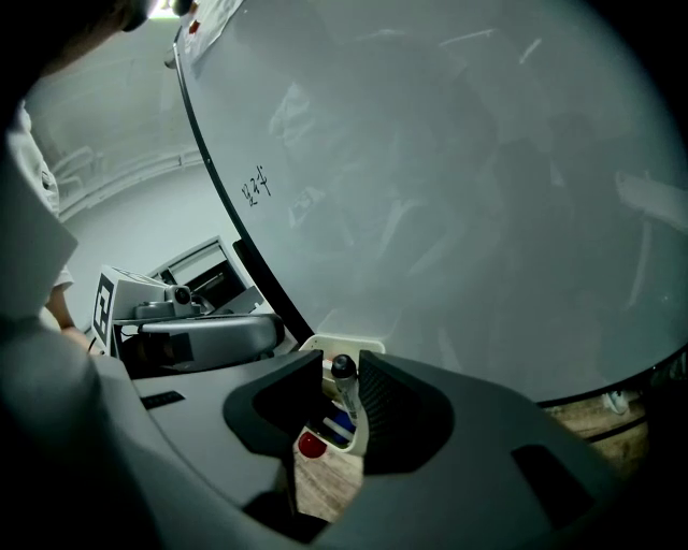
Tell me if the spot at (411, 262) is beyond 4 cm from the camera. yes
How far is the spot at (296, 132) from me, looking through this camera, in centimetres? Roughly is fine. From the viewpoint of this photo, the spot at (296, 132) is 9 cm away.
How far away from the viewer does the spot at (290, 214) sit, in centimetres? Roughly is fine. The spot at (290, 214) is at a depth of 13 cm.
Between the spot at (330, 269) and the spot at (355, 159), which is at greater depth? Of the spot at (330, 269) and the spot at (355, 159), the one with the larger depth is the spot at (330, 269).
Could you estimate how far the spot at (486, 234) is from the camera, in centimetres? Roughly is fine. Looking through the camera, the spot at (486, 234) is about 7 cm away.
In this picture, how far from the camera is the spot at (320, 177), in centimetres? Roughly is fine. The depth of the spot at (320, 177) is 10 cm.
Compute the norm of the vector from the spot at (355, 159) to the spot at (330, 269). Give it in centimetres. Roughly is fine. The segment joining the spot at (355, 159) and the spot at (330, 269) has a length of 9 cm.
